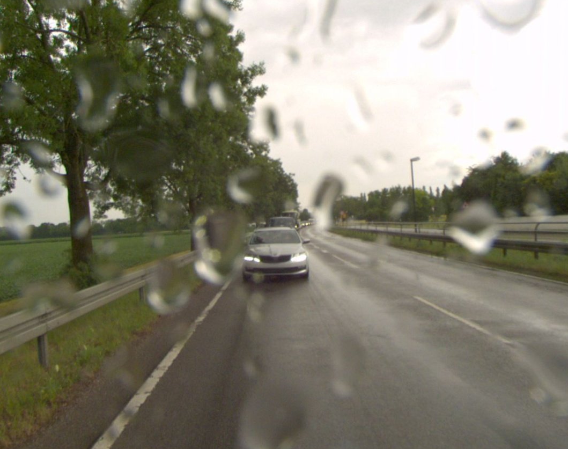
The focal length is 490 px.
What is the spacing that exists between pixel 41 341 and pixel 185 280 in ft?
27.3

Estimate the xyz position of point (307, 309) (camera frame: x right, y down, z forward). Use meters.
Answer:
(0.43, 1.61, 9.27)

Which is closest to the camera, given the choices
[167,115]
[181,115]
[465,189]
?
[181,115]

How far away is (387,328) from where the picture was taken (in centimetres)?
739

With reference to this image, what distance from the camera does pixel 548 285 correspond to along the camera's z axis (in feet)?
37.3

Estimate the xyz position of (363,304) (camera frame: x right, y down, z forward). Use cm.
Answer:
(151, 154, 940)

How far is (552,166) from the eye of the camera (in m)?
41.5

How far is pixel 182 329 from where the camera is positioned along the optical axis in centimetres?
771

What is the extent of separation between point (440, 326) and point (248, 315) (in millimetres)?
3290

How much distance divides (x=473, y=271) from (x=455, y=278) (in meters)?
2.06

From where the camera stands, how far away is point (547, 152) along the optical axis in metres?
45.0

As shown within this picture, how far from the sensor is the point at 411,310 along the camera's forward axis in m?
8.87

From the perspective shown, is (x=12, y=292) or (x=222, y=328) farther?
(x=12, y=292)

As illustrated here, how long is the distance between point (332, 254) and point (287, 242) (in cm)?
854

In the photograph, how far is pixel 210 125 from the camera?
1856 centimetres

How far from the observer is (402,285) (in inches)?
479

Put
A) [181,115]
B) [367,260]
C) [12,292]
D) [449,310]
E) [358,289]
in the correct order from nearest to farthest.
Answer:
1. [449,310]
2. [358,289]
3. [181,115]
4. [367,260]
5. [12,292]

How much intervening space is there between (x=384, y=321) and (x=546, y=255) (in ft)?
25.5

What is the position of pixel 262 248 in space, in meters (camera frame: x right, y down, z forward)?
(-0.63, 0.66, 13.36)

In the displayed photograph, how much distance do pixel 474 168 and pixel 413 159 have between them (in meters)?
24.3

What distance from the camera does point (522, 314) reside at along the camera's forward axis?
827 centimetres

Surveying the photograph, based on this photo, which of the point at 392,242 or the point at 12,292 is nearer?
the point at 12,292

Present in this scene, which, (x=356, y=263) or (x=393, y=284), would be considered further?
(x=356, y=263)
